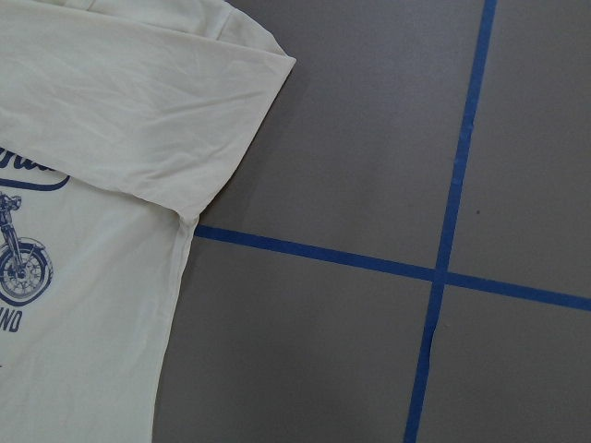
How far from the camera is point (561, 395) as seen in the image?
13.32 inches

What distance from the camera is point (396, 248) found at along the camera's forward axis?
0.34m

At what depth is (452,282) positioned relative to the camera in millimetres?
343

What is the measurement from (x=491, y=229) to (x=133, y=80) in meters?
0.32

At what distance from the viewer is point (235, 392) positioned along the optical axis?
0.34 meters

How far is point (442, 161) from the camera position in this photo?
1.143 feet

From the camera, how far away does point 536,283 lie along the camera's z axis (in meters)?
0.34

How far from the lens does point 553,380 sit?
1.112ft

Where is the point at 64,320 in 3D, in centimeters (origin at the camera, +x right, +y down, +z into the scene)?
(-18.6, 8.0, 34.0)

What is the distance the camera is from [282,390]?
0.34 metres

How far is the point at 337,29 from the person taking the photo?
355 mm

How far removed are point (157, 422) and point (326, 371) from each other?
0.460 feet

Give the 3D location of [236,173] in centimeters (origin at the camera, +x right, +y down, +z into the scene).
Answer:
(-4.9, -3.9, 35.0)

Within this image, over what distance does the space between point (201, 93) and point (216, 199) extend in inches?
3.44

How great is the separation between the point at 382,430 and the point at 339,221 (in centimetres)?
16.9

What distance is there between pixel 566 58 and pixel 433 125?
0.12 meters

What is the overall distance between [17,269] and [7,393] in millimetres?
98

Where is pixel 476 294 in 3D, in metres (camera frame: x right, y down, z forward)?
(0.145, 0.060, 0.343)
